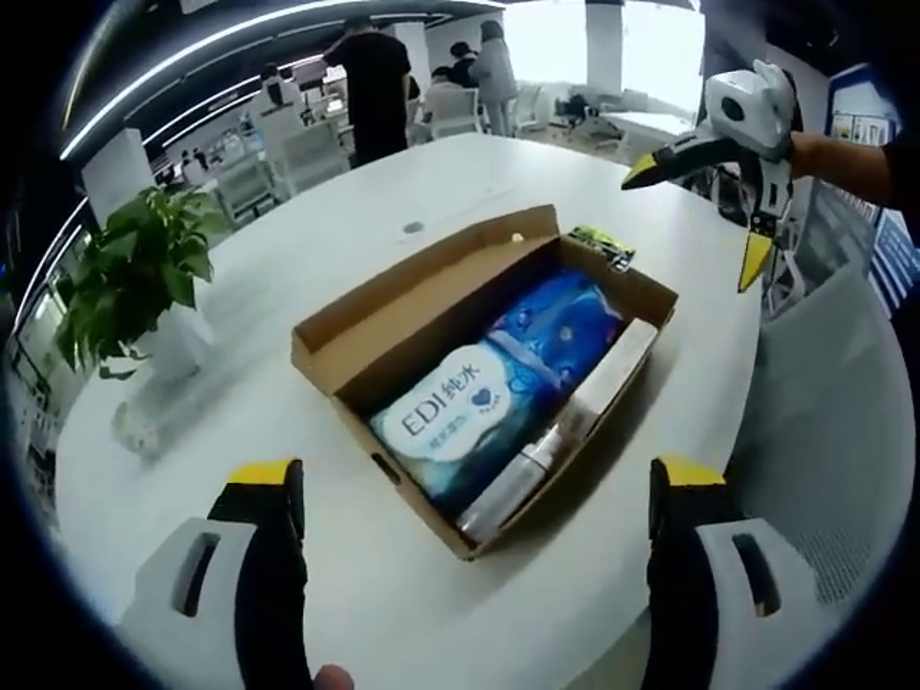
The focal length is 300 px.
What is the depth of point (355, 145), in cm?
177.4
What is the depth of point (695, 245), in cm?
46.0
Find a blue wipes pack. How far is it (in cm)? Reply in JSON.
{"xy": [465, 420], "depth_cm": 21.9}
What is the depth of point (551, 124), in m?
3.775
